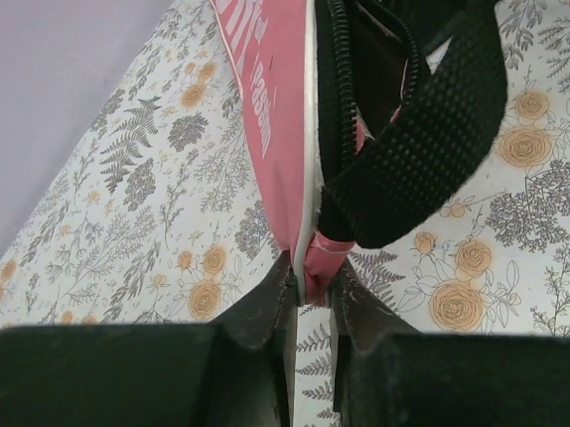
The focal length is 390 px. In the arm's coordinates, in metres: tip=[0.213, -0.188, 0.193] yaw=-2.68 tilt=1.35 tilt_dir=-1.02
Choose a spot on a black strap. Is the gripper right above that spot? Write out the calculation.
Black strap: pixel (437, 130)
Going straight down, the gripper lands at: (407, 334)
Error right in the picture ~ 0.055 m
Error up in the picture ~ -0.002 m
Picture right, in the arm's axes = (cos(yaw), sin(yaw)) = (cos(-2.68), sin(-2.68)) = (-0.895, -0.445)
Picture up, in the arm's axes = (-sin(yaw), cos(yaw)) = (0.445, -0.895)
Move = error right * picture right + error up * picture up = 0.055 * (-0.895, -0.445) + (-0.002) * (0.445, -0.895) = (-0.050, -0.023) m
Target = tip + move = (0.213, -0.188) + (-0.050, -0.023) = (0.163, -0.211) m
Distance to move = sqrt((-0.050)**2 + (-0.023)**2) = 0.055 m
Lined up (within 0.02 m)? 0.055 >= 0.02, so no
